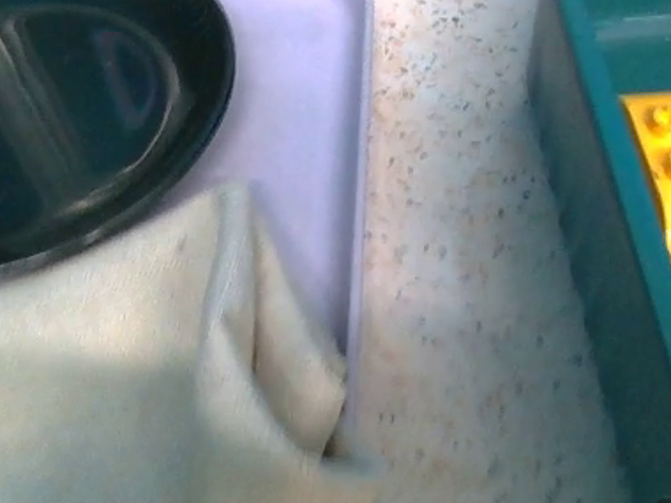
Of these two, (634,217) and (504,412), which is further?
(504,412)

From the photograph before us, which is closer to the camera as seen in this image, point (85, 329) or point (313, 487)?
point (313, 487)

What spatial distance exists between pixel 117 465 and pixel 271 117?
0.125 meters

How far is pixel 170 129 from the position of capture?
0.206m

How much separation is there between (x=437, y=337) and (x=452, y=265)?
0.077 feet

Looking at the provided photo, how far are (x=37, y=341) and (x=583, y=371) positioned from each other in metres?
0.135

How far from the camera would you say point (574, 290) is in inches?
7.50

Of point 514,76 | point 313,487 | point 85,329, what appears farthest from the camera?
point 514,76

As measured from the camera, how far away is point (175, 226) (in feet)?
0.575

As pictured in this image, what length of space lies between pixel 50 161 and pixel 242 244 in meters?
0.082

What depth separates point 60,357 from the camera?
15.5cm

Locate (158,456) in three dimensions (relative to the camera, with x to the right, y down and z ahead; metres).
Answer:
(-0.037, 0.043, 0.139)

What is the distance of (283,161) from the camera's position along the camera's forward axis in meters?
0.214

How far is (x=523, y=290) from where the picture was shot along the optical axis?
0.191 meters

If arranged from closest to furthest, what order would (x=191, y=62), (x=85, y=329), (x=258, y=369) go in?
1. (x=258, y=369)
2. (x=85, y=329)
3. (x=191, y=62)

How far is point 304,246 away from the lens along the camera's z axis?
196 millimetres

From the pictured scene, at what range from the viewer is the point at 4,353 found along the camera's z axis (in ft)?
0.514

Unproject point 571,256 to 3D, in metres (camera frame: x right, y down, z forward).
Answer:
(0.065, 0.002, 0.193)

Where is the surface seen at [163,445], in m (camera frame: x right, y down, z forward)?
(-0.036, 0.041, 0.141)

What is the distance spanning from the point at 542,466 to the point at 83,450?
10.6 centimetres

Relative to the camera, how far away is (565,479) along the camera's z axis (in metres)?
0.162

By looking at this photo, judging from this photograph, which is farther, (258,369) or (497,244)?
(497,244)

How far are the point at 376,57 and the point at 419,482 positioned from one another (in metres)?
0.148
